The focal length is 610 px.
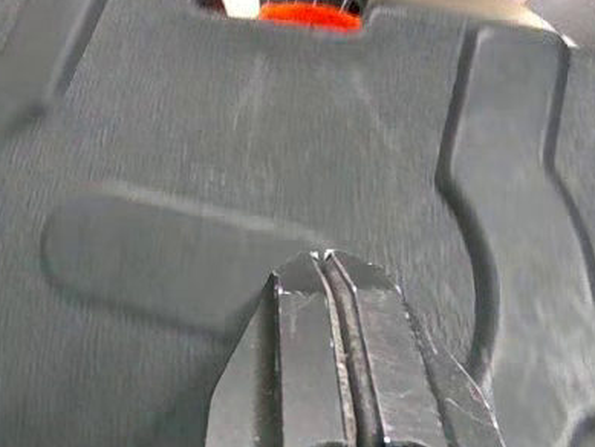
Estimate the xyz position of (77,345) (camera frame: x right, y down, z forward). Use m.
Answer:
(-0.041, 0.023, 0.111)

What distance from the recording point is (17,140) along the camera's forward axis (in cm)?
13.4

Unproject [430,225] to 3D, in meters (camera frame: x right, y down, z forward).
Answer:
(0.025, 0.001, 0.118)

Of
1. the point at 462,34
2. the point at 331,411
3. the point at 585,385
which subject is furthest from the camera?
the point at 462,34

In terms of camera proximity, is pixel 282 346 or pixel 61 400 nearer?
pixel 282 346

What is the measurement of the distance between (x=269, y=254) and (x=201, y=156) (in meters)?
0.027

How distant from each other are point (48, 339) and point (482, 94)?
0.099 metres

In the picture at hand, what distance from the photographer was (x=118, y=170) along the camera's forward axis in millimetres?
127

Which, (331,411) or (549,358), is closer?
(331,411)

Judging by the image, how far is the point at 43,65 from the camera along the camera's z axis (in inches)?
5.53

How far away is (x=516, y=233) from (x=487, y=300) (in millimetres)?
15

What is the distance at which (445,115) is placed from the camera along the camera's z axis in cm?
12.7

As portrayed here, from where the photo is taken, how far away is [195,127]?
0.426 ft

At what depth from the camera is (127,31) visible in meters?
0.142

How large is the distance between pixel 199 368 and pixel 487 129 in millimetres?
74

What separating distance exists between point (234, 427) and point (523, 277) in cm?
6.7

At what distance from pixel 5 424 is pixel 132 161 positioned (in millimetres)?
57

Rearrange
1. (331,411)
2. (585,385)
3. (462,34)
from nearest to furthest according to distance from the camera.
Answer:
(331,411), (585,385), (462,34)

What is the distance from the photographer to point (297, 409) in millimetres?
65

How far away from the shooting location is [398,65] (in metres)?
0.131

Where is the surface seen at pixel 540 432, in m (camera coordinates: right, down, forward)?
(0.039, 0.034, 0.097)

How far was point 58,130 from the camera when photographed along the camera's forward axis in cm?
13.3

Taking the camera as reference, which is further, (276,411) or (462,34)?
(462,34)
